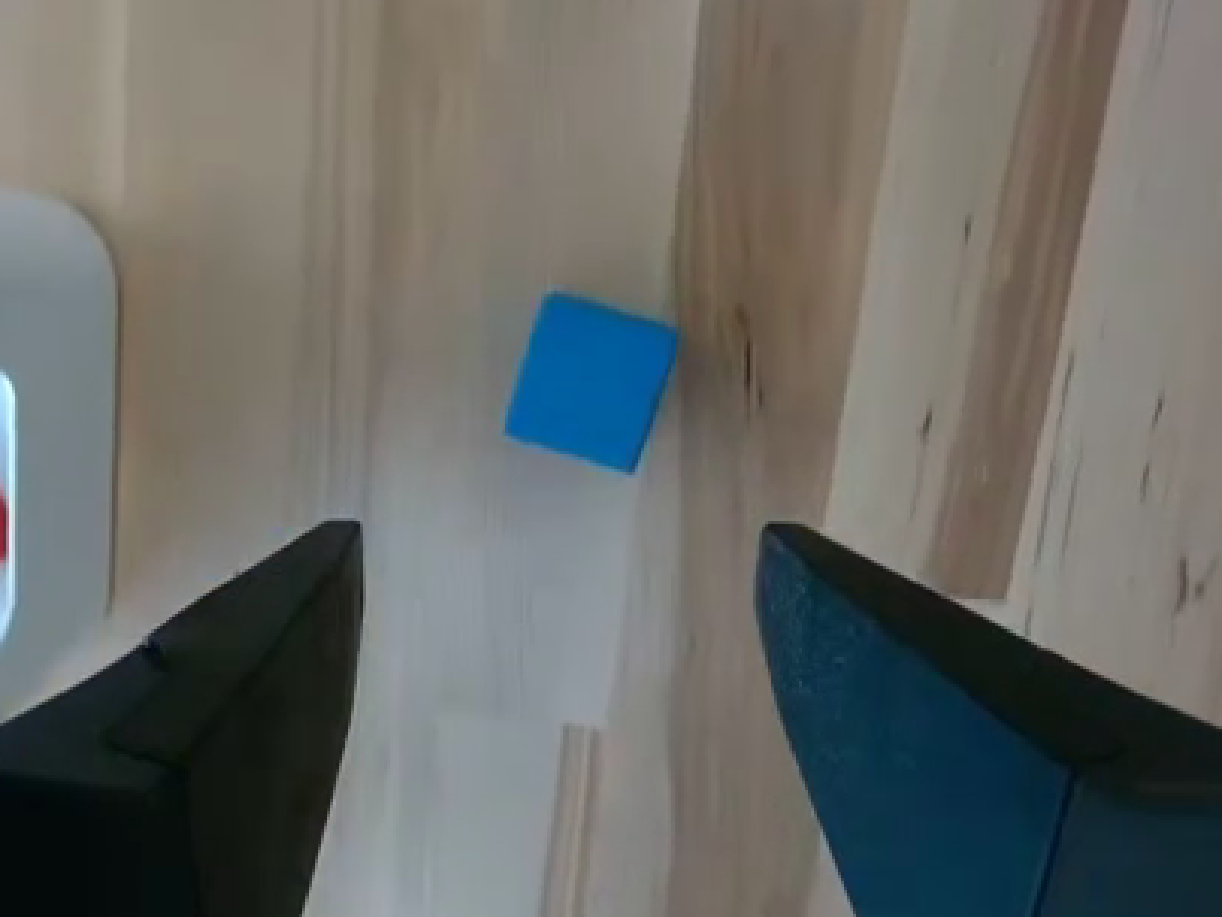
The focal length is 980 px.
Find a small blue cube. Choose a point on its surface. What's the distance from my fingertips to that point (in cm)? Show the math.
Where the fingertips would meet: pixel (578, 573), depth: about 11.0 cm
Small blue cube: pixel (597, 361), depth: about 20.5 cm
Forward = object depth - fingertip depth = 20.5 - 11.0 = 9.5 cm
Right of the fingertips: about 1.3 cm
Down from the fingertips: about -2.8 cm
Total distance = sqrt(forward^2 + right^2 + down^2) = sqrt(9.5^2 + 1.3^2 + (-2.8)^2) = 10.0 cm
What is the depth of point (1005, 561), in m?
0.229
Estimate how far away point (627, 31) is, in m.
0.221
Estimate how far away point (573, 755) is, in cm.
25.3
